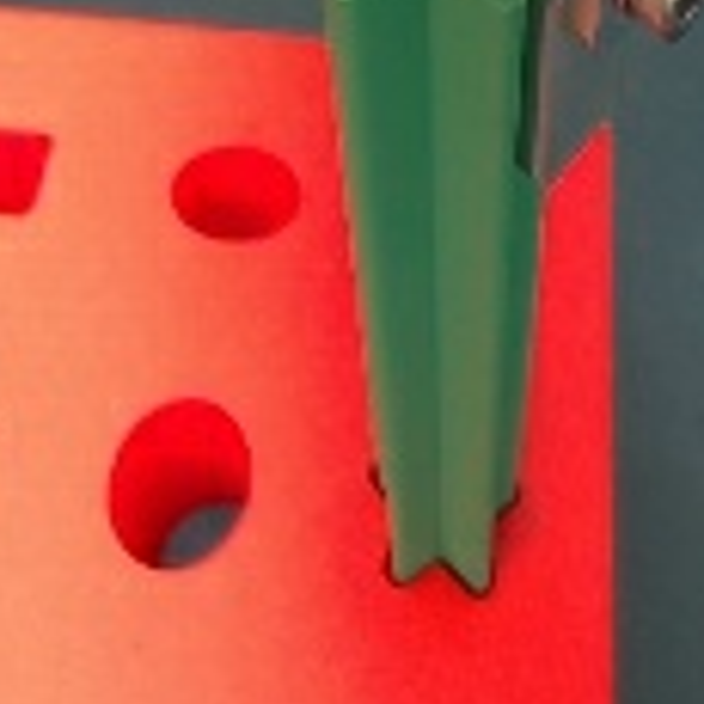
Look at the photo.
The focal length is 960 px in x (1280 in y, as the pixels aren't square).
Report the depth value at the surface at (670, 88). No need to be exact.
356 mm
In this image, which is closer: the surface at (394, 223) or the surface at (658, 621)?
The surface at (394, 223)
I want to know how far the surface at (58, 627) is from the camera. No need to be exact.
236 mm
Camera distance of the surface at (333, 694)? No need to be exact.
226 mm
